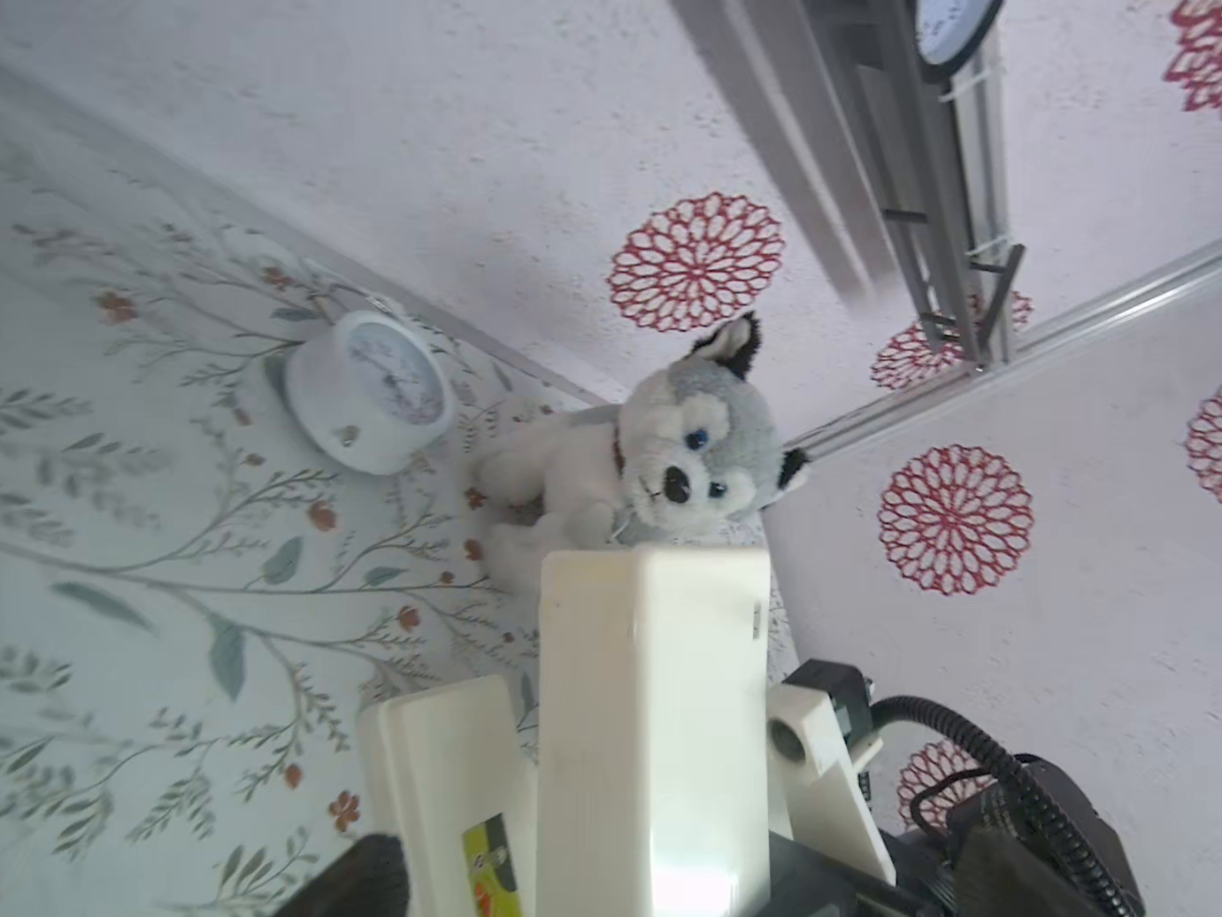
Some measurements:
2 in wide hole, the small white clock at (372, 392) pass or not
Nope

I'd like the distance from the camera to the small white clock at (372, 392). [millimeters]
Roughly 349 mm

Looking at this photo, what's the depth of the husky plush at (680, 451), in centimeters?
Roughly 38.2 cm

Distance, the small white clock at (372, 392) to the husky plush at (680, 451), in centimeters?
Roughly 18.5 cm

